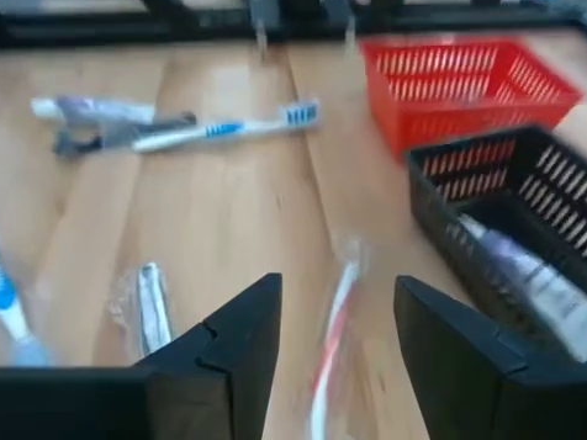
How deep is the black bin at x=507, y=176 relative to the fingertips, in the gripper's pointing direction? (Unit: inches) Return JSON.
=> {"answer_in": 7.5}
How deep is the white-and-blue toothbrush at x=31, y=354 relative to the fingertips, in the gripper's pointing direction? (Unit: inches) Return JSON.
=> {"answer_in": 2.9}
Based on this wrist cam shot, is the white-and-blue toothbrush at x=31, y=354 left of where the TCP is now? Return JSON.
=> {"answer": true}
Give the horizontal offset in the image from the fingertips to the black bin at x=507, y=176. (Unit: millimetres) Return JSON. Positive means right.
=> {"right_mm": 135}
